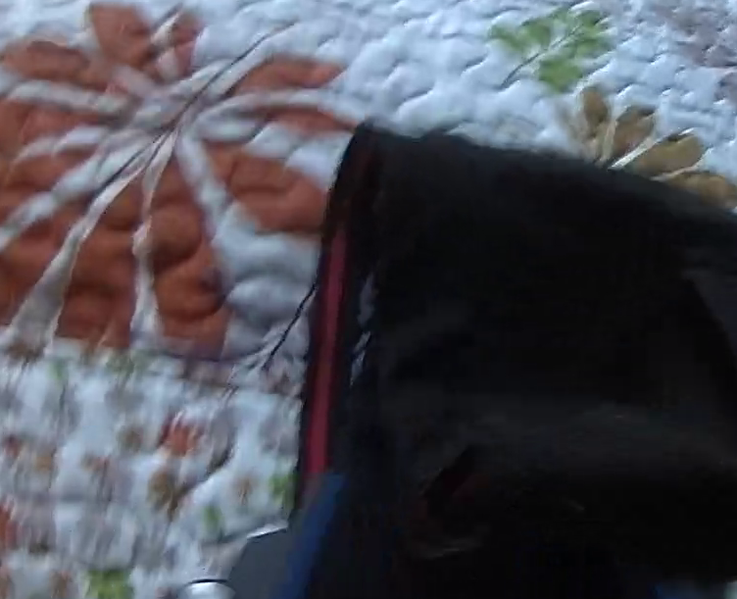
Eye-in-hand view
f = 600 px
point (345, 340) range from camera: 0.17 m
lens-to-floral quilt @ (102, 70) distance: 0.21 m
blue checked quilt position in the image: can't see any blue checked quilt
